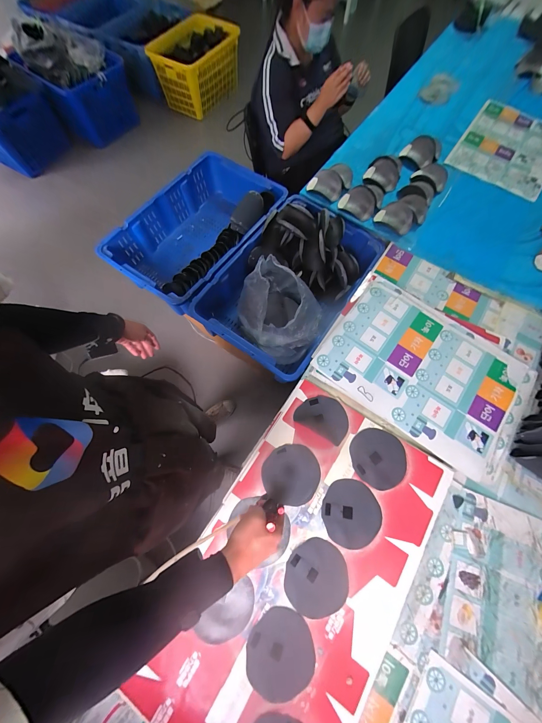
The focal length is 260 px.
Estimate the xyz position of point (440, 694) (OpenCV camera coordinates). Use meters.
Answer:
(0.364, 0.715, 0.550)

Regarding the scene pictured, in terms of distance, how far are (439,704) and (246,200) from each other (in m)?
1.531

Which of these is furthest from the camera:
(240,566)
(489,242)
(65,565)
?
(489,242)

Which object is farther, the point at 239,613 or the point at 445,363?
the point at 445,363

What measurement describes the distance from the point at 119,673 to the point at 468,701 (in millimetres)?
742

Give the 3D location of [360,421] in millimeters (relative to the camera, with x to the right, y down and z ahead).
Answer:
(256, 173, 732)

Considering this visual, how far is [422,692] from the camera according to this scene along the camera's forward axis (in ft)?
1.807

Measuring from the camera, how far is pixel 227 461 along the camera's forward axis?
141.1cm

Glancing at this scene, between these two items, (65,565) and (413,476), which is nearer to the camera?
(65,565)

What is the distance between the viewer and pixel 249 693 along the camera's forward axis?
1.771 ft

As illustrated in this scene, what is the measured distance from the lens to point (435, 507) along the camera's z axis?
0.656 m

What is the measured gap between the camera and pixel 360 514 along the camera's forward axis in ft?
2.128

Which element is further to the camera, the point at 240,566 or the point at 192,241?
the point at 192,241

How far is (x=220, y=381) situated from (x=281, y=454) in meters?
1.091

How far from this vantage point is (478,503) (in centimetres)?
67.1

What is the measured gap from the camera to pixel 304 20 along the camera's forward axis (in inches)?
43.58

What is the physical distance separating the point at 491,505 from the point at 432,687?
16.42 inches

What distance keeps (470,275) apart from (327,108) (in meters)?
0.977

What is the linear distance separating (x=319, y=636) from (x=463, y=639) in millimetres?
329

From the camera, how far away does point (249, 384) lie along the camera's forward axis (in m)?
1.636

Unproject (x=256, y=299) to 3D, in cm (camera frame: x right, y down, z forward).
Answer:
(-5.2, -21.8, 89.8)

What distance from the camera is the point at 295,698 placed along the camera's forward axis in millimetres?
538

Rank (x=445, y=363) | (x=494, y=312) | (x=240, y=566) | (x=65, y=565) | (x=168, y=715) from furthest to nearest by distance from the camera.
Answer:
(x=494, y=312) → (x=445, y=363) → (x=168, y=715) → (x=240, y=566) → (x=65, y=565)
